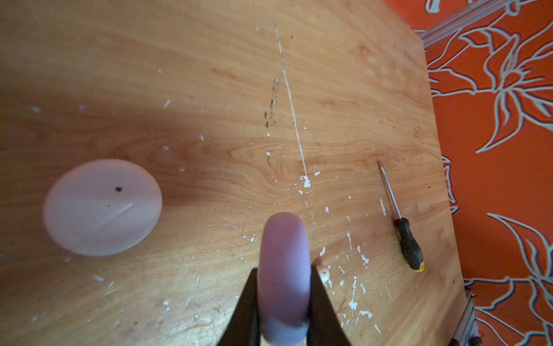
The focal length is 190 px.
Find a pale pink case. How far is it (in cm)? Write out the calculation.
Position in the image: (101, 206)
Edges: (81, 165), (123, 250)
Size in pixels = √((123 − 81)² + (250 − 165)²) = 95 px
Actual size ≈ 4.8 cm
Distance from the camera = focal length × actual size ÷ size in pixels = 190 × 4.8 ÷ 95 = 9.6 cm
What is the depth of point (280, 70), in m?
0.220
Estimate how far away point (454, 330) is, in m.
0.437
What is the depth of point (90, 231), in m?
0.099
